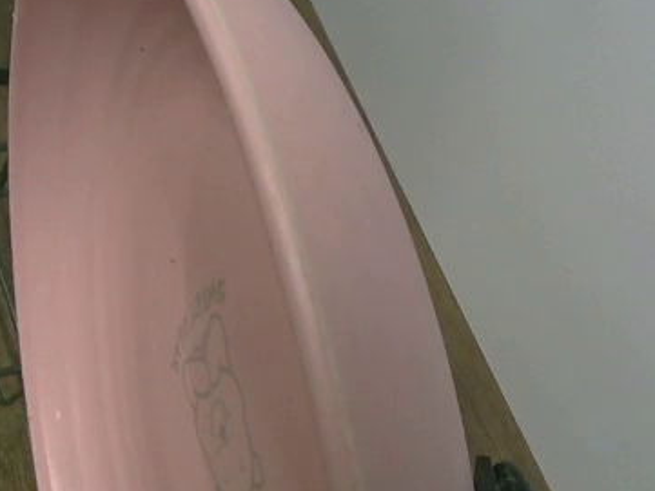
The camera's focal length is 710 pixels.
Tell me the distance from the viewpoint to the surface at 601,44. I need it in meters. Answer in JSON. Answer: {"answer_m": 0.438}
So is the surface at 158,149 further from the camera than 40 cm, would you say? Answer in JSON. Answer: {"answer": false}
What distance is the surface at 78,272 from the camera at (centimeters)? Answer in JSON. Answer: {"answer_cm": 21.1}
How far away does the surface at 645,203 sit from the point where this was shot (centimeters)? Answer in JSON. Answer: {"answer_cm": 42.9}
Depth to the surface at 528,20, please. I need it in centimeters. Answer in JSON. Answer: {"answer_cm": 47.4}
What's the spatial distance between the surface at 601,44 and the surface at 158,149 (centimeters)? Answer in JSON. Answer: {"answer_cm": 35.8}
